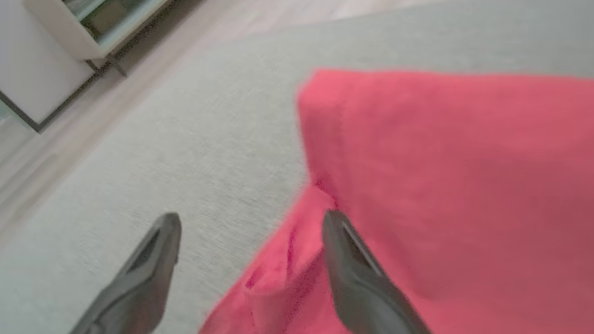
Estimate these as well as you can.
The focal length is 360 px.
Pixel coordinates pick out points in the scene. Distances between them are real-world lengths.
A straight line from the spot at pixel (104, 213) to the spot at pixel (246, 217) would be 0.15 metres long.
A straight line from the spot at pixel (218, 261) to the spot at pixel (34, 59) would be 2.15 metres long.
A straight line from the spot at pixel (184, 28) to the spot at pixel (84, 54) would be 0.55 metres long.
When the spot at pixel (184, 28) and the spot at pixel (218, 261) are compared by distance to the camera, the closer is the spot at pixel (218, 261).
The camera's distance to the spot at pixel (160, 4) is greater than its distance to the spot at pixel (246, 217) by 1.61 metres.
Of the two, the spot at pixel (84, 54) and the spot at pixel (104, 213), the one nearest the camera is the spot at pixel (104, 213).
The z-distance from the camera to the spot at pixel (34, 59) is 1.75 metres.
